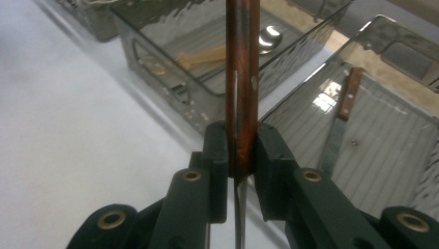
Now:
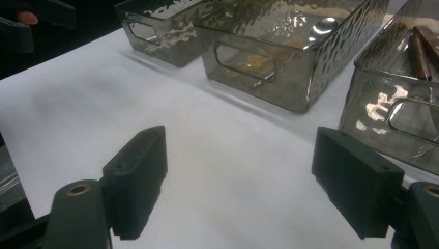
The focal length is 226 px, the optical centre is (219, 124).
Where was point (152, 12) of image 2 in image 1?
out of view
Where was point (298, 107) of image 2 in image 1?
hidden
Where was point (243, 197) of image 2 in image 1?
hidden
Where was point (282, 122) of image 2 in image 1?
[188, 146]
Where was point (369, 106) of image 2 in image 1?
hidden
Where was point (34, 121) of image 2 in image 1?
out of view
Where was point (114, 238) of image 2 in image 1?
out of view
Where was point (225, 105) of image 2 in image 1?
[137, 109]
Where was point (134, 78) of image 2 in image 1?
[37, 41]
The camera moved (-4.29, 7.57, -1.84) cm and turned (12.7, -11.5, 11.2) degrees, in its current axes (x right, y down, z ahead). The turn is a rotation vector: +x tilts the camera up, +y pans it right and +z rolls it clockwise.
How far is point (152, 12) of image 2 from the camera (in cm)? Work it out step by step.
In image 1: out of view, so can't triangulate
Depth ≈ 43.4 cm
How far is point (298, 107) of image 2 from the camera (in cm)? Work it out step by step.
In image 1: hidden, so can't triangulate
Depth ≈ 23.7 cm
